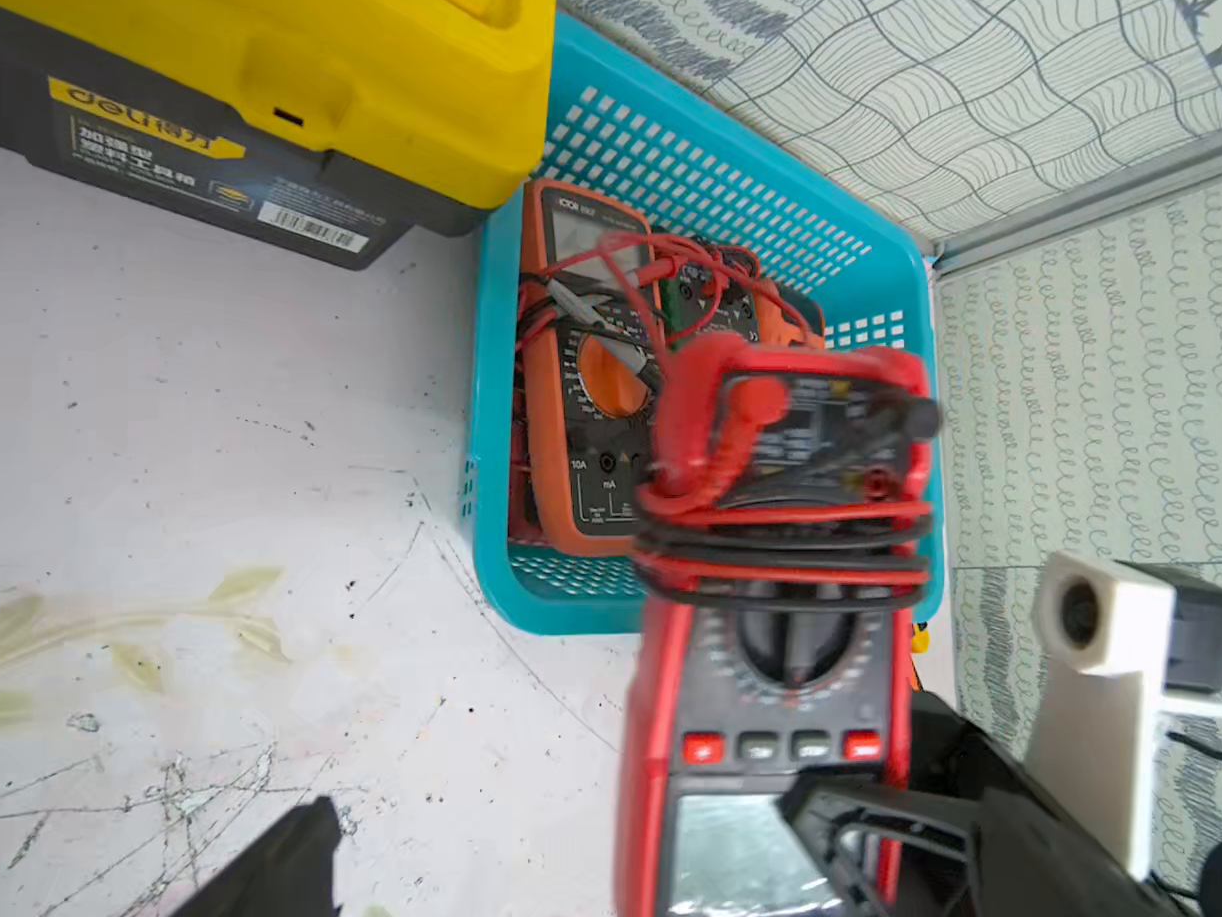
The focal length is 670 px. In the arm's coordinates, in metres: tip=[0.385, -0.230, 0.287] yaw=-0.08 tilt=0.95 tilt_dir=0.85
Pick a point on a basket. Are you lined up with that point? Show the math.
Basket: pixel (635, 141)
Where the gripper would land, going straight down: (272, 706)
Offset right in the image ≈ 0.129 m
Offset up in the image ≈ 0.276 m
Image right, in the arm's axes = (cos(yaw), sin(yaw)) = (cos(-0.08), sin(-0.08)) = (0.997, -0.080)
Image up, in the arm's axes = (-sin(yaw), cos(yaw)) = (0.080, 0.997)
Move = offset right * image right + offset up * image up = 0.129 * (0.997, -0.080) + 0.276 * (0.080, 0.997) = (0.151, 0.265) m
New position = tip + move = (0.385, -0.230) + (0.151, 0.265) = (0.536, 0.035) m
Length of the move = sqrt(0.151^2 + 0.265^2) = 0.305 m
Lined up (within 0.02 m)? 0.305 >= 0.02, so no
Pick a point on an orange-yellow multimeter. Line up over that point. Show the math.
Orange-yellow multimeter: pixel (582, 333)
Where the gripper would land, going straight down: (272, 706)
Offset right in the image ≈ 0.096 m
Offset up in the image ≈ 0.159 m
Image right, in the arm's axes = (cos(yaw), sin(yaw)) = (cos(-0.08), sin(-0.08)) = (0.997, -0.080)
Image up, in the arm's axes = (-sin(yaw), cos(yaw)) = (0.080, 0.997)
Move = offset right * image right + offset up * image up = 0.096 * (0.997, -0.080) + 0.159 * (0.080, 0.997) = (0.108, 0.151) m
New position = tip + move = (0.385, -0.230) + (0.108, 0.151) = (0.493, -0.079) m
Length of the move = sqrt(0.108^2 + 0.151^2) = 0.186 m
Lined up already (within 0.02 m)? 0.186 >= 0.02, so no
